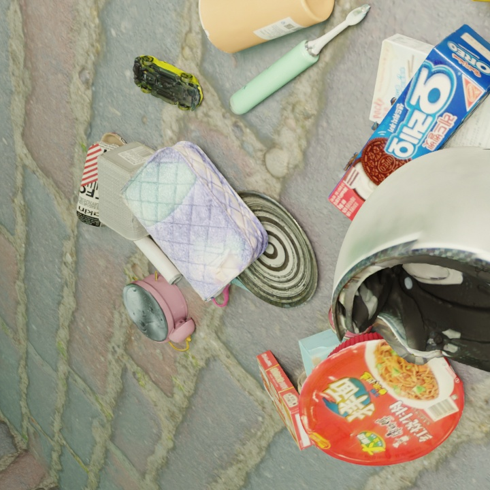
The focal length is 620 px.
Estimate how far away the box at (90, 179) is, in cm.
101.5
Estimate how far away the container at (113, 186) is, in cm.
94.0
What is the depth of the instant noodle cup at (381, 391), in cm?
75.0
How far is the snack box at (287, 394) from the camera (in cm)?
93.1
